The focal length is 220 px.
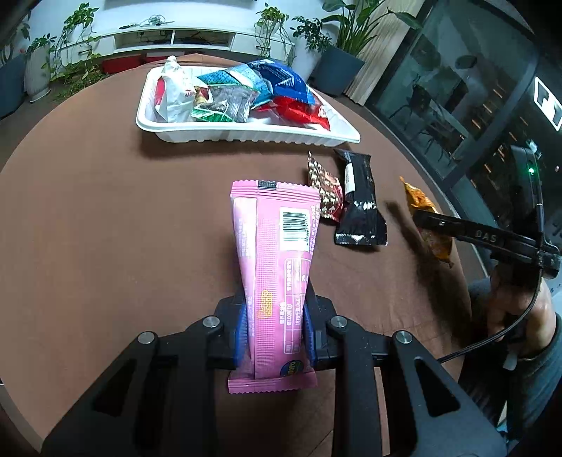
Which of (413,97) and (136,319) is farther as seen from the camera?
(413,97)

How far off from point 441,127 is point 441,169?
1.976 ft

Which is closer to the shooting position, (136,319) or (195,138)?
(136,319)

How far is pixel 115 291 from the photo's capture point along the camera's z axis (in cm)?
9.8

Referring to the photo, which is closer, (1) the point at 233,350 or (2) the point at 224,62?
(1) the point at 233,350

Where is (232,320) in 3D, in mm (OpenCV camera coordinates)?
(-17, 38, 80)

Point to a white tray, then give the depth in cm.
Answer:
(246, 135), 22.4 cm

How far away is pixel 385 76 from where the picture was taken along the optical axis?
90.23 inches

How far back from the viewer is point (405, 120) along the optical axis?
2.461m

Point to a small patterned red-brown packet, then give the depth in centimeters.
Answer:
(325, 193), 20.6 centimeters

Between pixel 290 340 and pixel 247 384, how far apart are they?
31 millimetres

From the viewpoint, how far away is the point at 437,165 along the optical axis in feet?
7.506

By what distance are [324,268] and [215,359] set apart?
117 millimetres

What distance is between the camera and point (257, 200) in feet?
0.332

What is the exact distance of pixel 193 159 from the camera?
18.9cm

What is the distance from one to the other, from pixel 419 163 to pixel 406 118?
2.499ft

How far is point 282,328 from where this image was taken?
3.52 inches

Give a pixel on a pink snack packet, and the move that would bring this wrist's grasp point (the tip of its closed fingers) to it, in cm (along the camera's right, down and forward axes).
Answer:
[278,253], offset (0.1, -2.3, -3.3)

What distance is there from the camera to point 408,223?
245 millimetres

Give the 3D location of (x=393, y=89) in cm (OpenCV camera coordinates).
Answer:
(172.3, -200.5, 237.6)

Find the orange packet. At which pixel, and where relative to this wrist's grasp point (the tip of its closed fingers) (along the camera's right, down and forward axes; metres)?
(421,200), offset (0.152, -0.061, 0.058)

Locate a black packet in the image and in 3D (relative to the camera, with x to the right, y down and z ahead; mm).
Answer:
(360, 207), at (82, -18, 199)
